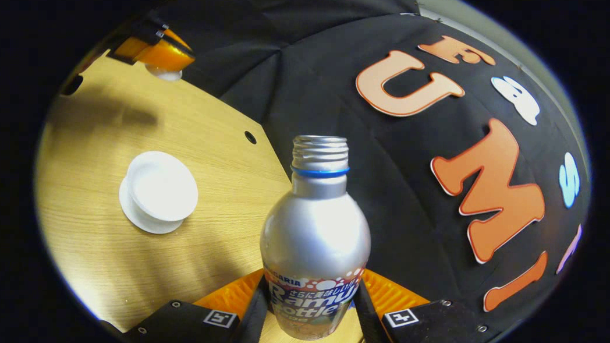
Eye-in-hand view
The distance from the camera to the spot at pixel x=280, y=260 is 0.079 meters.
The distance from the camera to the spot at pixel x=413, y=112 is 0.403 meters.
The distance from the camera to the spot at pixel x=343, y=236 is 0.079 meters.
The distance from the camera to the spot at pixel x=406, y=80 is 0.417 meters.
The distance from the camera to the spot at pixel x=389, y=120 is 0.431 meters.
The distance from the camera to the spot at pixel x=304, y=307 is 0.082 meters.
